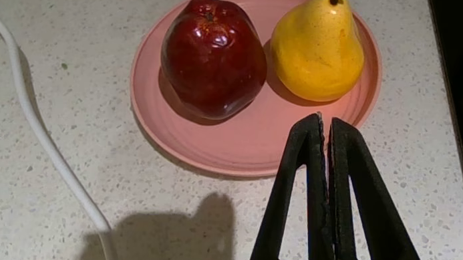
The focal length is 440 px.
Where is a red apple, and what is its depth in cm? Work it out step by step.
Position in the image: (212, 53)
Endpoints: (182, 11), (246, 106)
Size in pixels = √((246 − 182)² + (106 − 11)²) = 115 px
True size ≈ 7.7 cm
Depth = focal length × true size ÷ size in pixels = 440 × 7.7 ÷ 115 = 29.5 cm
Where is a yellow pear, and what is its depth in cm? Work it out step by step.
Position in the image: (317, 47)
Endpoints: (272, 53), (359, 40)
Size in pixels = √((359 − 272)² + (53 − 40)²) = 88 px
True size ≈ 6.6 cm
Depth = focal length × true size ÷ size in pixels = 440 × 6.6 ÷ 88 = 33.0 cm
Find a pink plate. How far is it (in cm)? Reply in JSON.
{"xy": [233, 148], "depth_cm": 32.9}
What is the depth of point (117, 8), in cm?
41.0
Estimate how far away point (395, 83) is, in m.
0.35
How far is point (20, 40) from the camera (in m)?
0.40
